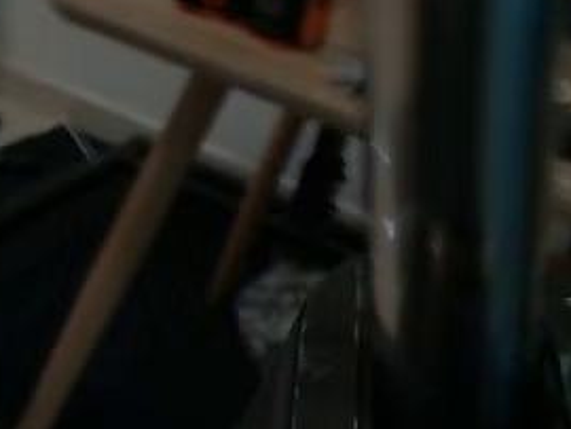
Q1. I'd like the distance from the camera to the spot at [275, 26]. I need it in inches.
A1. about 31.3in

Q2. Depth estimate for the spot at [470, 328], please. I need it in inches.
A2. about 2.8in

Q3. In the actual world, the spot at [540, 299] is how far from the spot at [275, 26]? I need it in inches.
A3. about 29.4in

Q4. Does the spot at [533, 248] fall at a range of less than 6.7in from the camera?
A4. yes

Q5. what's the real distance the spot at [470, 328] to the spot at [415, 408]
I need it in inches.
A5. about 0.4in

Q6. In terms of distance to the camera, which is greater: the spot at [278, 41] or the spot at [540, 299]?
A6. the spot at [278, 41]

